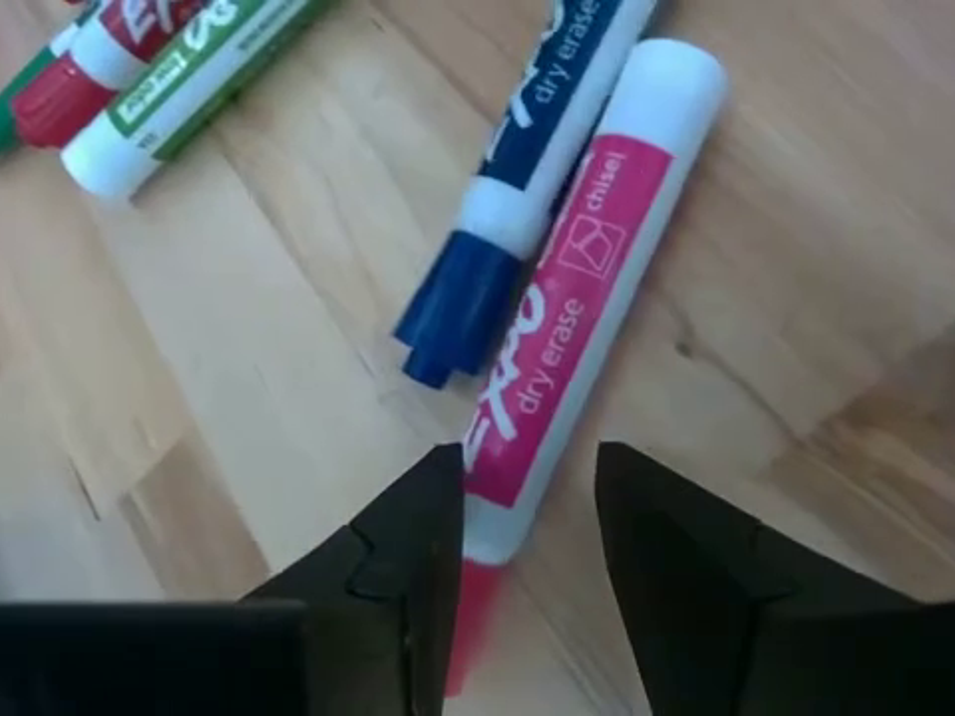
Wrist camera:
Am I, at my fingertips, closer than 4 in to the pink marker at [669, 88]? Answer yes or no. yes
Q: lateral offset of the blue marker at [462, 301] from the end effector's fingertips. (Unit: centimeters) left 1.3 cm
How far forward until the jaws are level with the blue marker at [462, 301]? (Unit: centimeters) about 1.6 cm
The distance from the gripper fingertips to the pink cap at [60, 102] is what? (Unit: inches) about 6.6 in
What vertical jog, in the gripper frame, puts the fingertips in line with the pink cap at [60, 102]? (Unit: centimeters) up 6.3 cm
